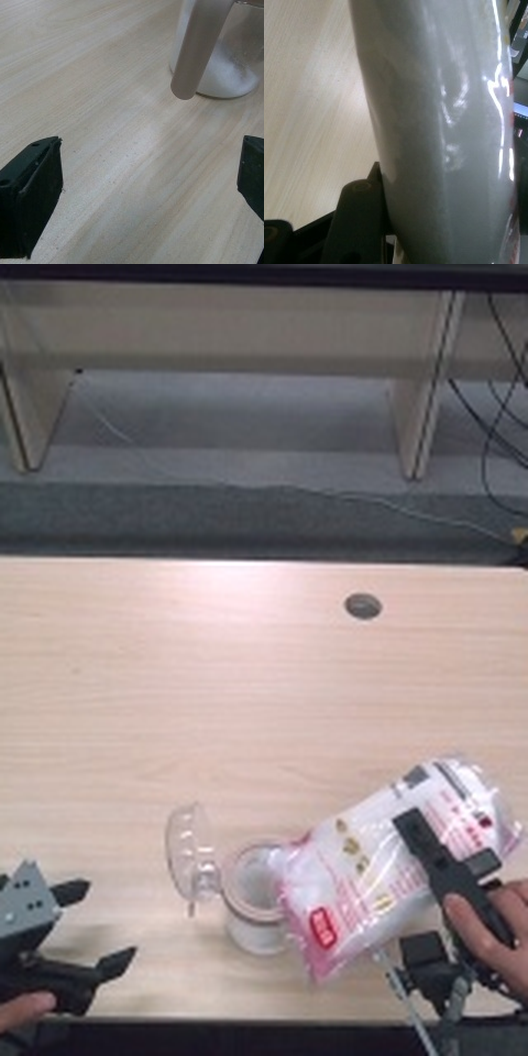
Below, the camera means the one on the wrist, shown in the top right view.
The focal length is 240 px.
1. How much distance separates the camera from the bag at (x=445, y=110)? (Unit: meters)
0.058 m
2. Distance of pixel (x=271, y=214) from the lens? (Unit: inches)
9.9 in
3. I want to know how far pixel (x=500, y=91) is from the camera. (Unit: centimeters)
6.0 cm
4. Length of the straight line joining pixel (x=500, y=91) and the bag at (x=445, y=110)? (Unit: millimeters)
16 mm
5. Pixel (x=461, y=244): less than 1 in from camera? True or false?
False
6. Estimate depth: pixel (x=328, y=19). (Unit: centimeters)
21.9 cm
